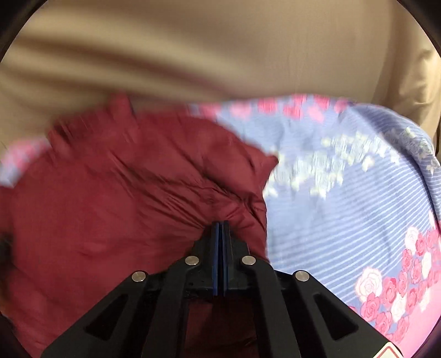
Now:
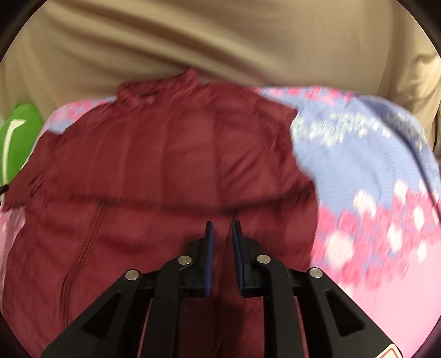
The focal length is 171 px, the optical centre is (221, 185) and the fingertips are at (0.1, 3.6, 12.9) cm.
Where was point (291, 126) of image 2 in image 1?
[268, 179]
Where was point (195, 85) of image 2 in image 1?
[127, 118]
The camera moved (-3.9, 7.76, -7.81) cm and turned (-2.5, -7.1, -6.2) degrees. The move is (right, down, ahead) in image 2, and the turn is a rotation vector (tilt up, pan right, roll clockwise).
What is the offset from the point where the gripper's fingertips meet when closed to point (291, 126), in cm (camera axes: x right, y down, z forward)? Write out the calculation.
Same point in image 1: (268, 179)
Lens distortion: too large to triangulate
Estimated depth: about 25.0 cm
Right of the camera: about 11.3 cm
Down from the camera: about -9.6 cm
From the fingertips = (right, down, depth) - fingertips = (11.3, -9.6, 25.0) - (0.1, 3.6, 12.9) = (11.2, -13.2, 12.1) cm
Is that point where the fingertips would close? no
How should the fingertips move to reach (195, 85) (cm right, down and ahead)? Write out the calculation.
Same point in image 1: (127, 118)
Lens distortion: too large to triangulate
Estimated depth: about 27.2 cm
Right of the camera: about -4.7 cm
Down from the camera: about -18.3 cm
From the fingertips = (right, down, depth) - fingertips = (-4.7, -18.3, 27.2) - (0.1, 3.6, 12.9) = (-4.8, -21.9, 14.3) cm
Is that point where the fingertips would close? no
